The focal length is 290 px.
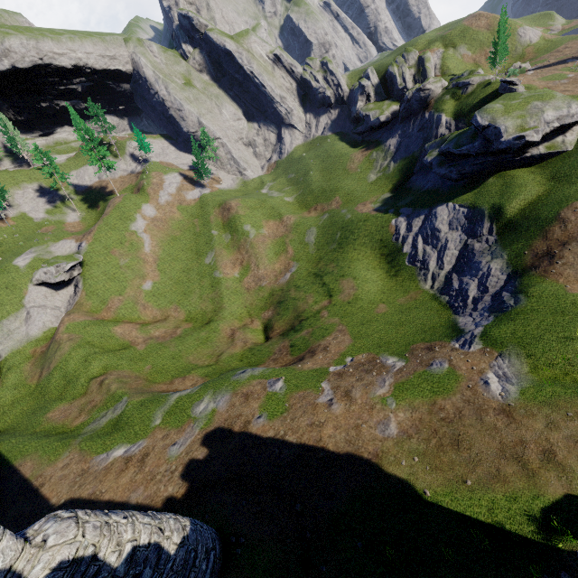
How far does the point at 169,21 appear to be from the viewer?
7919cm

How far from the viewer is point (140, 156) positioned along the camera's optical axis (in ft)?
207

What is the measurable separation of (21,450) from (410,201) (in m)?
53.2

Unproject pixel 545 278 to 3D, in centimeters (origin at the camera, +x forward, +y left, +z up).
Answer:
(2542, -2252, 91)

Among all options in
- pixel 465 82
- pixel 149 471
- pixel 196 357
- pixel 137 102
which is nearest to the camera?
pixel 149 471

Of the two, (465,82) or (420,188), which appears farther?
(465,82)

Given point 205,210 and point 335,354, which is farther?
point 205,210

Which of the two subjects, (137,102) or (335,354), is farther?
(137,102)

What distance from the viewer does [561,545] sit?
12492 millimetres

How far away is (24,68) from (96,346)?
61.7 metres

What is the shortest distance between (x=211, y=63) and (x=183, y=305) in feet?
215

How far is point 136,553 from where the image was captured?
1033 centimetres

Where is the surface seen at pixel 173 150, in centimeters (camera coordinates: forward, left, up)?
(7250, 2889, 3478)

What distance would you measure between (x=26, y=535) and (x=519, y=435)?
22620mm

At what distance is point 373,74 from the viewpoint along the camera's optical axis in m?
65.2

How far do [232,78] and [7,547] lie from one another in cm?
8906

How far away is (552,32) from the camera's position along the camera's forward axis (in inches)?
2478

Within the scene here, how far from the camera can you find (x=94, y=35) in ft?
218

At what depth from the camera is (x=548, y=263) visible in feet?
86.0

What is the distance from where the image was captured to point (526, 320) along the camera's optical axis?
22.9m

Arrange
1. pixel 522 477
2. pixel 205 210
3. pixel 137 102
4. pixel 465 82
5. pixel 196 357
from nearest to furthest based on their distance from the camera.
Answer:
pixel 522 477 < pixel 196 357 < pixel 465 82 < pixel 205 210 < pixel 137 102

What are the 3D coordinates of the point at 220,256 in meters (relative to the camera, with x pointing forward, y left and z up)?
(52.50, 12.39, 5.82)

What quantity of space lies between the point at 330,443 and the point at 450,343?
1400 centimetres
